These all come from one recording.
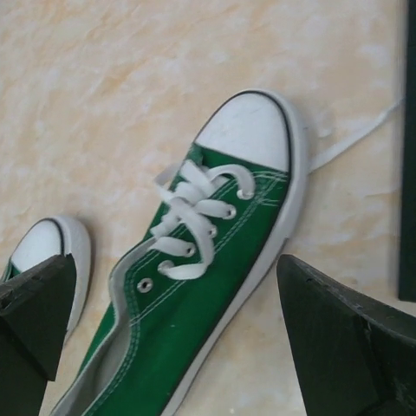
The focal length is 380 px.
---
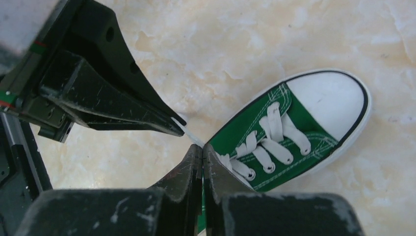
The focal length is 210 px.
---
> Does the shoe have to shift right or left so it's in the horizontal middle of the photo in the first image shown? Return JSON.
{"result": "right"}
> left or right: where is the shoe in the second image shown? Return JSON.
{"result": "right"}
